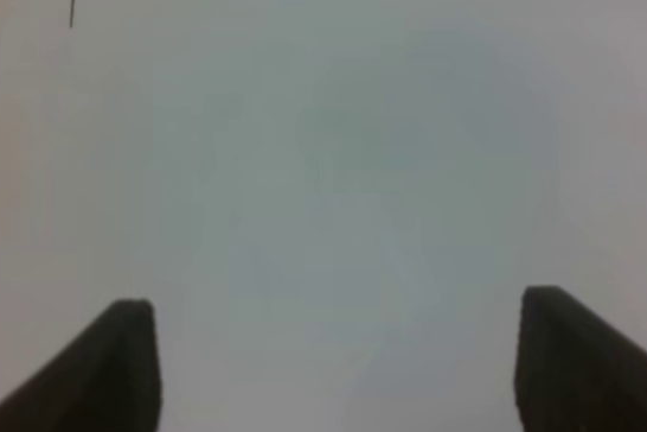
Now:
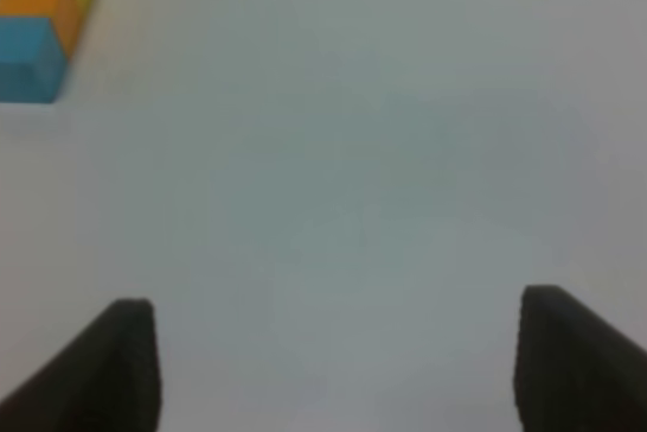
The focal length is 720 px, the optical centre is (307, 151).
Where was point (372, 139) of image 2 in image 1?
[246, 182]
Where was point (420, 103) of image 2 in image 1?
[278, 134]
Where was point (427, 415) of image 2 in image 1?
[365, 412]
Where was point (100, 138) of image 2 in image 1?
out of view
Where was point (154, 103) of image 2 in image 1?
[36, 226]
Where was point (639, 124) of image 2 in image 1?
[469, 81]
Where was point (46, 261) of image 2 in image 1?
out of view
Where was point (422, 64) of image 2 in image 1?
[270, 98]
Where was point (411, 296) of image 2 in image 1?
[321, 310]
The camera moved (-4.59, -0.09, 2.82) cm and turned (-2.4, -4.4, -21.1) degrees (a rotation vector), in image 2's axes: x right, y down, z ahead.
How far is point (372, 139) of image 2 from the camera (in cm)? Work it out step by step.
In image 1: (246, 182)
Lens distortion: small
Corrected for the turn = (246, 182) rotated by (2.4, 4.4, 21.1) degrees = (299, 139)
Shift in x = 299 - 372 = -73 px
Pixels from centre = 299 - 307 = -8 px
Depth = (focal length * move right - pixels from centre * move ahead) / shift = (720 * (-4.59) - (-8) * 2.82) / (-73) = (-3304.8 - (-22.56)) / (-73) = -3282.24 / (-73) = 45.0 cm
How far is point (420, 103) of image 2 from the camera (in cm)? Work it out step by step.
In image 1: (278, 134)
Lens distortion: small
Corrected for the turn = (278, 134) rotated by (2.4, 4.4, 21.1) degrees = (346, 105)
Shift in x = 346 - 420 = -74 px
Pixels from centre = 346 - 307 = 39 px
Depth = (focal length * move right - pixels from centre * move ahead) / shift = (720 * (-4.59) - 39 * 2.82) / (-74) = (-3304.8 - 109.98) / (-74) = -3414.78 / (-74) = 46.1 cm
